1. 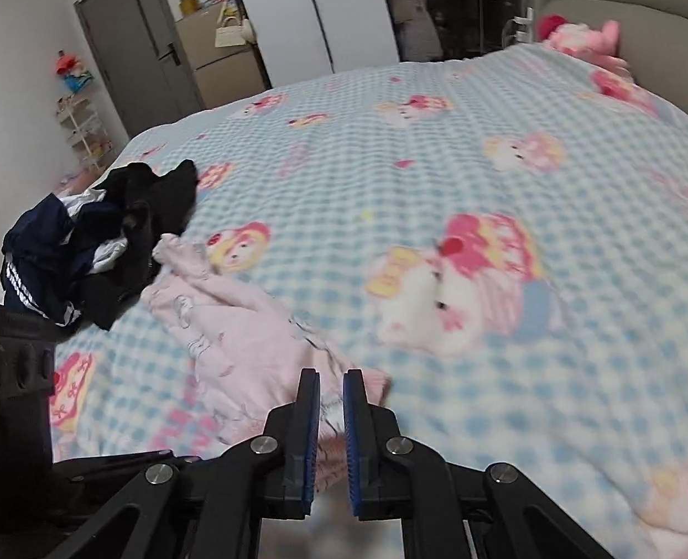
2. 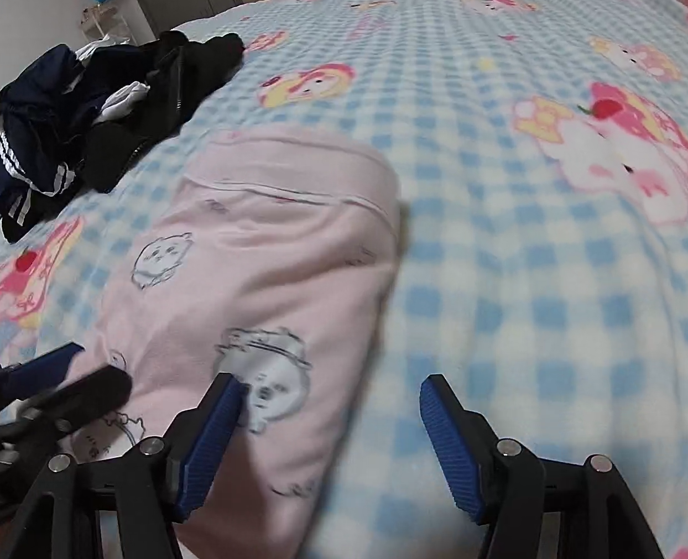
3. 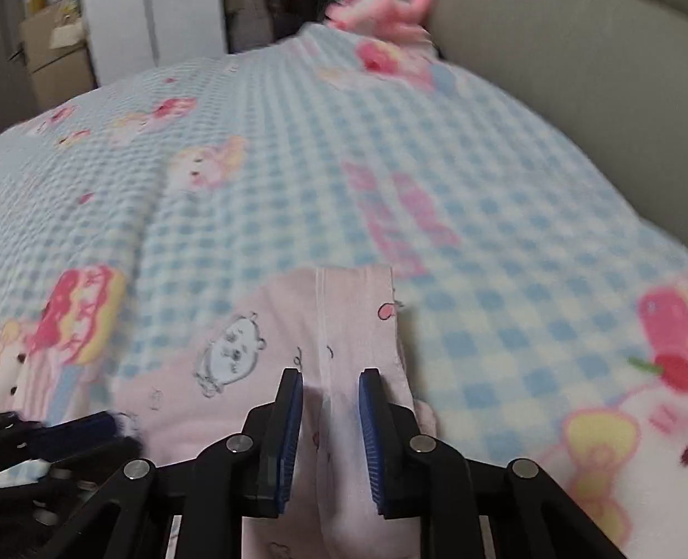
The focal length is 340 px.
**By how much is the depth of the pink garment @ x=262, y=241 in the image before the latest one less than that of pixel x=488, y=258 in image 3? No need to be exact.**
7 centimeters

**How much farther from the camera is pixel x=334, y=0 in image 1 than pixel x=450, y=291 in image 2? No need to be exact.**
128 centimeters

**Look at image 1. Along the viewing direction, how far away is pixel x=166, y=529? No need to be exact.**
~5 centimeters

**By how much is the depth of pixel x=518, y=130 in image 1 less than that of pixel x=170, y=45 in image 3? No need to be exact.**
77 centimeters

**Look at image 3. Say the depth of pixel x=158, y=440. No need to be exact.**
~14 centimeters

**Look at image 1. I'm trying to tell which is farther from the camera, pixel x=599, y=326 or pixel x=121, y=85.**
pixel x=121, y=85

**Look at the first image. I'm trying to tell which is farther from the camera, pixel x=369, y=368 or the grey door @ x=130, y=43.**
the grey door @ x=130, y=43

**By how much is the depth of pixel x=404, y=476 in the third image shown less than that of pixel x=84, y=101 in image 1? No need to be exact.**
175 centimeters

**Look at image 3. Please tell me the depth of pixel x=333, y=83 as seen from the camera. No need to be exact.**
~44 centimeters

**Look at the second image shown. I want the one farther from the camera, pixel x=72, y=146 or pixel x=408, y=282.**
pixel x=72, y=146

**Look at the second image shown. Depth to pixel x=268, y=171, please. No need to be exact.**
~14 centimeters

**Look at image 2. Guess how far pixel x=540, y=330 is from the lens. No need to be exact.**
~11 centimeters

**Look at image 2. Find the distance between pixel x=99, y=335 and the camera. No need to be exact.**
~13 centimeters

